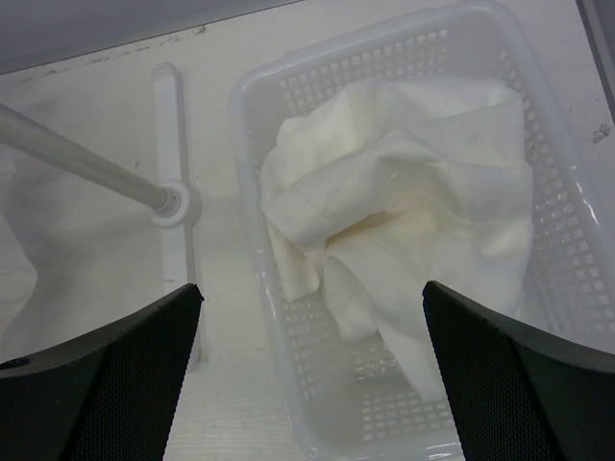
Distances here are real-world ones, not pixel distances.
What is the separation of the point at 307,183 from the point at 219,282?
0.20 meters

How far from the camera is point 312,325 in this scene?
1.127 feet

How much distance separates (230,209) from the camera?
0.44 metres

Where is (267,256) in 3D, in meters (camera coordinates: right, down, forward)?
(-0.039, 0.017, 0.312)

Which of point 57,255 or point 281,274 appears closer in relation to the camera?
point 281,274

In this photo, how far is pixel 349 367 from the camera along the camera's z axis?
0.38m

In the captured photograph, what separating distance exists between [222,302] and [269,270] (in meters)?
0.14

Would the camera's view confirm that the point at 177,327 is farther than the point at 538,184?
No

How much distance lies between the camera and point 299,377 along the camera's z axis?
0.30 m

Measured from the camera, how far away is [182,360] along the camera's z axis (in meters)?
0.13

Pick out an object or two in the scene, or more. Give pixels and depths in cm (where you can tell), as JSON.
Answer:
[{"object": "skirt", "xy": [404, 173], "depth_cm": 27.5}, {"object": "clear plastic basket", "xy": [248, 193]}]

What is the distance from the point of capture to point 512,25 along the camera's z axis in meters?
0.31

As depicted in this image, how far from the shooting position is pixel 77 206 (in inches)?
18.88

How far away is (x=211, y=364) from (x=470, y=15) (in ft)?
1.39

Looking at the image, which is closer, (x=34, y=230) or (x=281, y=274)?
(x=281, y=274)

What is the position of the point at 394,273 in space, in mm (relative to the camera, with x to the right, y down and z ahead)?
(57, 26, 271)

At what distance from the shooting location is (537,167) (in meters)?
0.32

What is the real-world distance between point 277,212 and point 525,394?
0.754 feet
